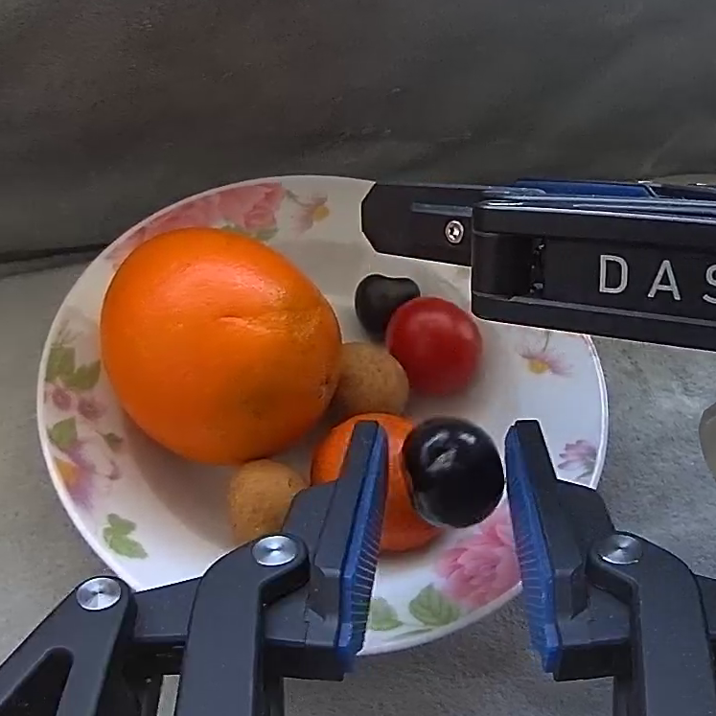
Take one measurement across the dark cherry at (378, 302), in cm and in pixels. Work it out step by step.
Physical span ≈ 2.2 cm
Edge pixels: (361, 325), (397, 277)
Span in the image = √((397 - 361)² + (325 - 277)²) = 60 px
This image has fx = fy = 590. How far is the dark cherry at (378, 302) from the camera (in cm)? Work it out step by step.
Distance = focal length × physical span / span in the image = 590 × 2.2 / 60 = 21.6 cm
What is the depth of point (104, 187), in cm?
20.3
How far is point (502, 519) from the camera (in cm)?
15.5
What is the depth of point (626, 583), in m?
0.068
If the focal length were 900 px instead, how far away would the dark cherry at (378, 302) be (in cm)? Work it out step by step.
Distance = focal length × physical span / span in the image = 900 × 2.2 / 60 = 33.0 cm
